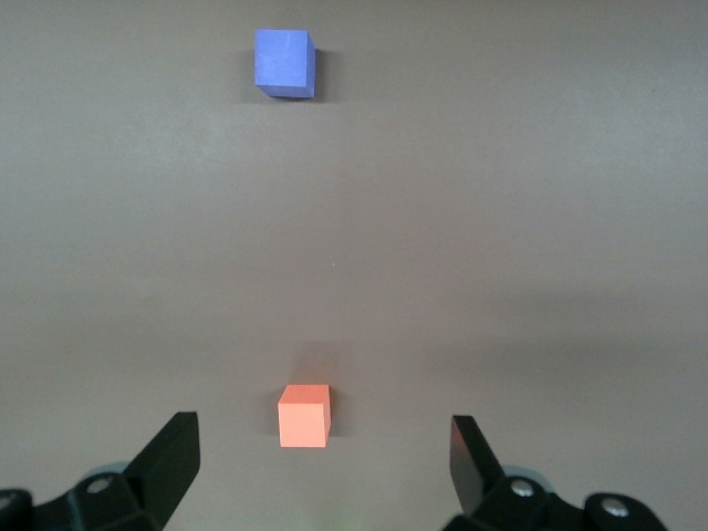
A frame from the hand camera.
**Estimate the straight-line distance from the gripper tips to the blue block at 283,50. A rough figure will do.**
44cm

**Could you tell me how far to the left or right the orange block at 303,404 is from the fingers? A rough figure will do.**
6cm left

